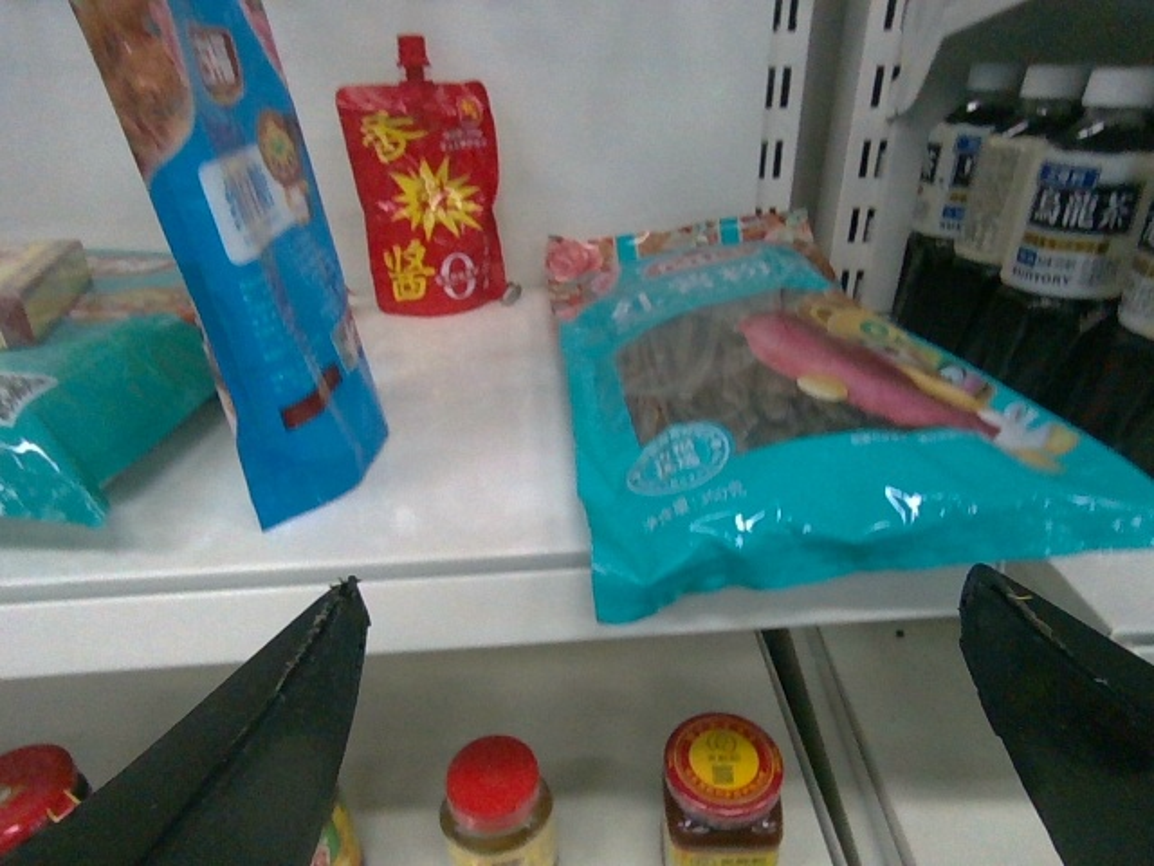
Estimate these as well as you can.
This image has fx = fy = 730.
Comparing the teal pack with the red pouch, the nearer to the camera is the teal pack.
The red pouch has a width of 10 centimetres.
